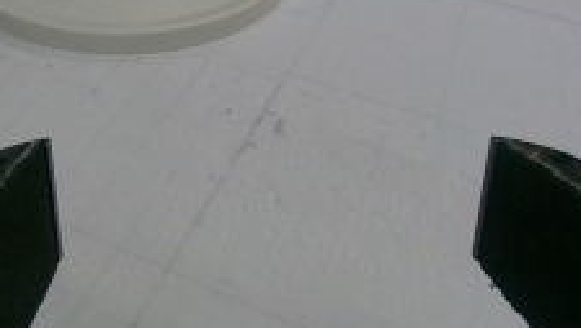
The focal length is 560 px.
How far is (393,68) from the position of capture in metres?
0.299

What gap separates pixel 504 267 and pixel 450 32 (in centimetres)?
25.3

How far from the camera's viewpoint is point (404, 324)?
0.657 ft

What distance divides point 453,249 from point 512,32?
0.551 ft

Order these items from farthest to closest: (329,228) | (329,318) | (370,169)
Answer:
1. (370,169)
2. (329,228)
3. (329,318)

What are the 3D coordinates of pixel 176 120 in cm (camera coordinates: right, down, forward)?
(-5.2, -2.0, 25.1)

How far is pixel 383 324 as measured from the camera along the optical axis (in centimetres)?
19.9

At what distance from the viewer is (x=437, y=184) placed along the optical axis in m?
0.247

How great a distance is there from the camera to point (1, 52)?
0.266 meters

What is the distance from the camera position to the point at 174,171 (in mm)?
231

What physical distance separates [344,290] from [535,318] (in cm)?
11.5

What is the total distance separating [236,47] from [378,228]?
0.414 feet

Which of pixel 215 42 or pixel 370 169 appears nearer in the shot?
pixel 370 169

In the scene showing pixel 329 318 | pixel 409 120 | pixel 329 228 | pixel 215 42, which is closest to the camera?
pixel 329 318

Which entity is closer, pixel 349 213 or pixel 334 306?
pixel 334 306

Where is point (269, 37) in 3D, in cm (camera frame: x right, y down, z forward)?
(-1.2, -6.9, 30.4)

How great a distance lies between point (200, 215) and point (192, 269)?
0.025 m

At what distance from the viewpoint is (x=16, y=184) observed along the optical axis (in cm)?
8.1

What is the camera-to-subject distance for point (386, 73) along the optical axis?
11.65 inches

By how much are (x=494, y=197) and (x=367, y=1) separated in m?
0.262

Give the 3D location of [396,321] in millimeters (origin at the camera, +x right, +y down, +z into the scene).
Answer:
(35, 54, 200)

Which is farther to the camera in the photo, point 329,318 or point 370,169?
point 370,169

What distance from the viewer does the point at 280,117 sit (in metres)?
0.262
